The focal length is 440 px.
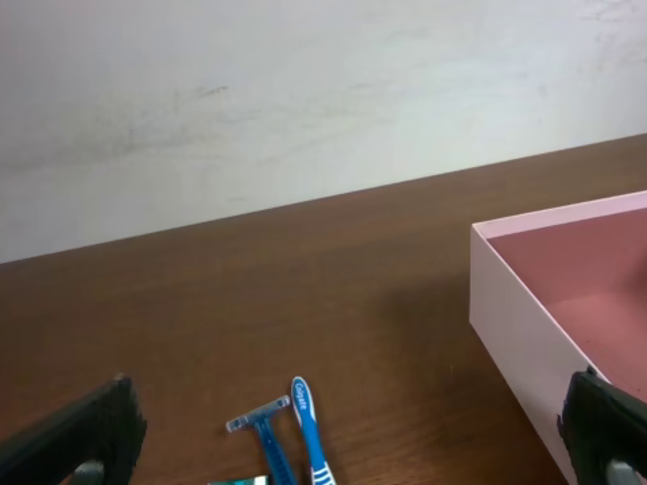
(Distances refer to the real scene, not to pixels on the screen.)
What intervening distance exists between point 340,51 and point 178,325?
0.37 m

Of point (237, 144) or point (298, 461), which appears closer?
point (298, 461)

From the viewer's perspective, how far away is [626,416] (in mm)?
70

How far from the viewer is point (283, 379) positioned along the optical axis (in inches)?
13.38

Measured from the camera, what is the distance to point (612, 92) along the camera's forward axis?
2.033 ft

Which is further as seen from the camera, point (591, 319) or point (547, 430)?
point (591, 319)

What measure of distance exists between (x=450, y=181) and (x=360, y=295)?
284 millimetres

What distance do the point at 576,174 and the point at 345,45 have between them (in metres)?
0.35

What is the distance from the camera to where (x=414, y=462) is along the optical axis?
0.26 m

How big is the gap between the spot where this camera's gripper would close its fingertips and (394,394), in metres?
0.23

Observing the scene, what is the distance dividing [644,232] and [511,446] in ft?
0.67

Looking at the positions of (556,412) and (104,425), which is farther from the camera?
(556,412)

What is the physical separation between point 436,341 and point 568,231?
13.3 cm

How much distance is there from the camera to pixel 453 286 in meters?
0.41

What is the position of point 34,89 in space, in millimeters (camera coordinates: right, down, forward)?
(-327, -174, 518)

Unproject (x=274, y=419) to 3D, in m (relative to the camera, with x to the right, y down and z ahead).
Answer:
(-0.034, 0.124, 0.308)

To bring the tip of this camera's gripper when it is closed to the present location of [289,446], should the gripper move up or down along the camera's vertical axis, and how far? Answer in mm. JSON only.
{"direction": "down", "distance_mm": 100}

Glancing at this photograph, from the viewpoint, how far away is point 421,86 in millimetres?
577

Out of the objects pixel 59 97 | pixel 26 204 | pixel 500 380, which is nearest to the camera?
pixel 500 380

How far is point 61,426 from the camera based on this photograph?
0.07 metres

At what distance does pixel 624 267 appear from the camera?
34.2cm

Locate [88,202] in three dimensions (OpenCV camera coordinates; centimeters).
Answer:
(-30.4, -5.2, 58.9)

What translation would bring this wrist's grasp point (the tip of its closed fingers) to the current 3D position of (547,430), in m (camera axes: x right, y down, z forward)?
(0.125, 0.076, 0.151)

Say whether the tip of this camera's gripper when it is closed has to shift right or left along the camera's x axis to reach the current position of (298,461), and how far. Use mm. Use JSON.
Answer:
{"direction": "left", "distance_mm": 21}

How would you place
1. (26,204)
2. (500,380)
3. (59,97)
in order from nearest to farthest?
(500,380) < (59,97) < (26,204)

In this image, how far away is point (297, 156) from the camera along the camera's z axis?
0.60 meters

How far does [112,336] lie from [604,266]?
0.44 meters
